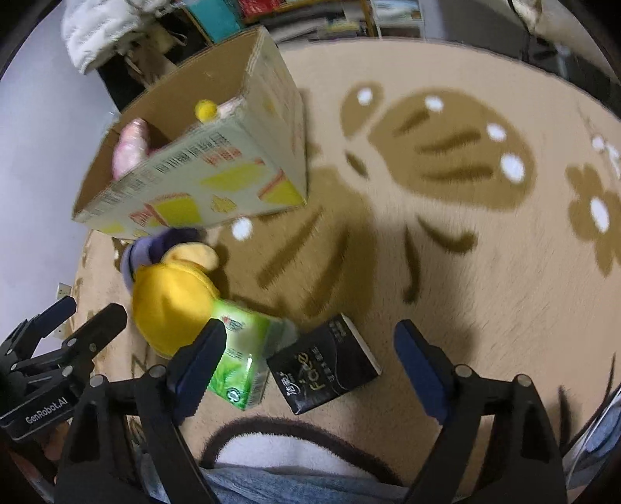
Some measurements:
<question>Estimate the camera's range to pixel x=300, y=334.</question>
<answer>about 6.7 inches</answer>
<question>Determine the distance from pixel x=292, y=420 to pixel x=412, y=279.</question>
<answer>about 5.4 inches</answer>
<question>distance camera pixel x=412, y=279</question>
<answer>about 6.1 inches</answer>
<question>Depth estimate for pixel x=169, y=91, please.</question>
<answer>about 7.2 inches</answer>
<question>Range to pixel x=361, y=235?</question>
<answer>about 6.9 inches</answer>
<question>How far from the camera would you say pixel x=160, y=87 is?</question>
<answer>about 6.8 inches</answer>
